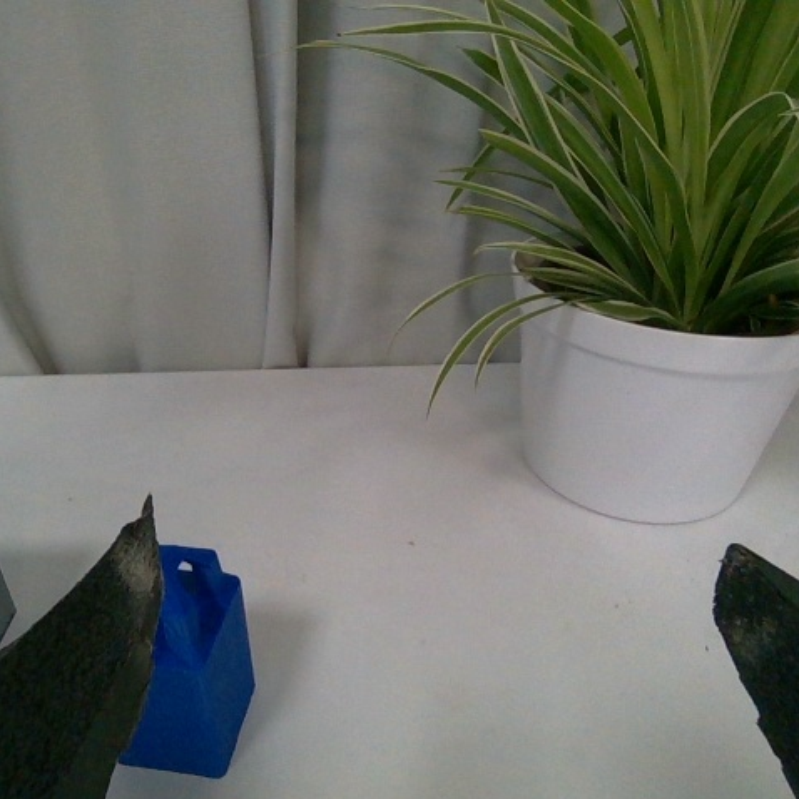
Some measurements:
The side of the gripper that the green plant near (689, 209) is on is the right.
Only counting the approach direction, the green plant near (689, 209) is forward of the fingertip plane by 244 millimeters.
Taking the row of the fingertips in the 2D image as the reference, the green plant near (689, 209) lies above it.
